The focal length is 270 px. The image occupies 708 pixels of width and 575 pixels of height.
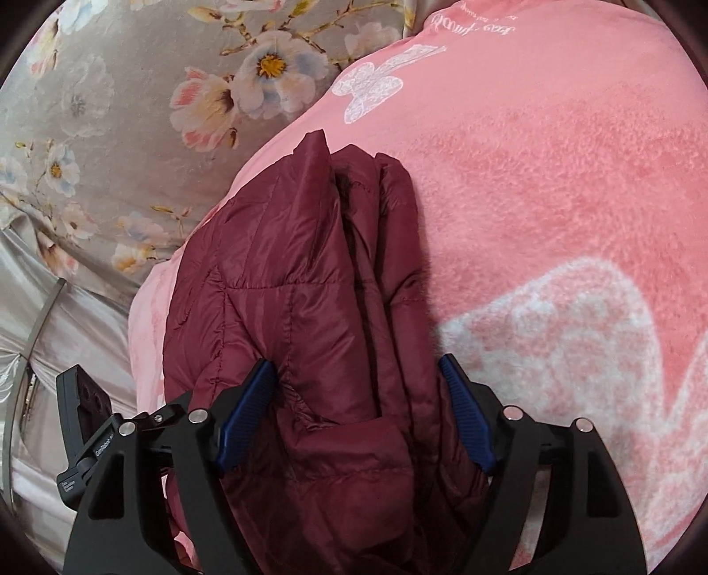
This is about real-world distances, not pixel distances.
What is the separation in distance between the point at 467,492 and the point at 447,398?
0.141 feet

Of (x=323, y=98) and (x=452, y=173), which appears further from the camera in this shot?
(x=323, y=98)

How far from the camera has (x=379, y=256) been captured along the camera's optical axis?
0.137 meters

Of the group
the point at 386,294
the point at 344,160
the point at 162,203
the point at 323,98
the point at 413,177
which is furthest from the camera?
the point at 162,203

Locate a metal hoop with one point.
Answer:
(37, 324)

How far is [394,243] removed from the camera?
0.456 ft

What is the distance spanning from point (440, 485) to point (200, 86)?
2.265 ft

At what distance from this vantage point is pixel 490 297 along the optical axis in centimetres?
11.5

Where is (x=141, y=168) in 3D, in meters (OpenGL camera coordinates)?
(-0.526, 0.293, -0.476)

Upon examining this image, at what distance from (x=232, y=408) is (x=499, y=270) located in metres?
0.126

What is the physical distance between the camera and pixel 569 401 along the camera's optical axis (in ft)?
0.232

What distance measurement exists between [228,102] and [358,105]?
32.8cm

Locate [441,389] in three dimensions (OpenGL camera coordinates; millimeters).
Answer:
(37, -43, -104)

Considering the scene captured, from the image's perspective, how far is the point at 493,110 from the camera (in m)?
0.163

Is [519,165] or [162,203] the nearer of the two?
[519,165]

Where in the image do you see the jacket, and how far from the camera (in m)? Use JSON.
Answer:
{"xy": [288, 288], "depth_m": 0.116}

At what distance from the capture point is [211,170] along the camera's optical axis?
580mm

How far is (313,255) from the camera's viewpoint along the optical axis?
0.118 meters

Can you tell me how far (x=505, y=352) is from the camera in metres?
0.099

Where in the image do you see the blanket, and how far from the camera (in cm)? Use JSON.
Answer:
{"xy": [553, 199], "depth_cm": 10.7}
